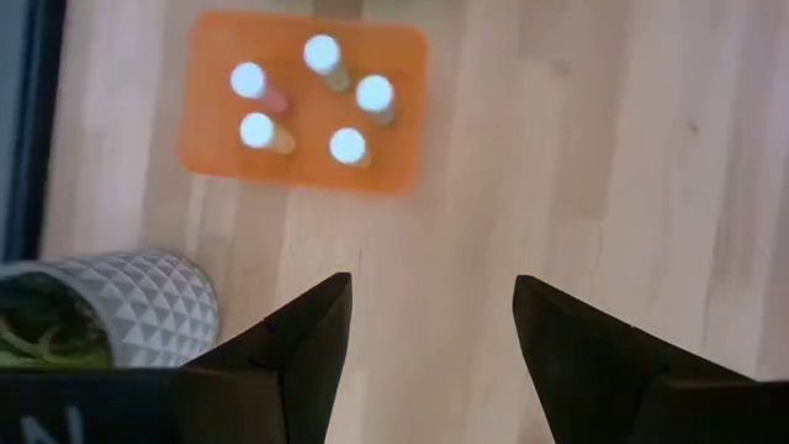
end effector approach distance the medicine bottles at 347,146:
0.20 m
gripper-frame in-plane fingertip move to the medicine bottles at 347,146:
0.05 m to the left, 0.01 m up
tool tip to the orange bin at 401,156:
0.26 m
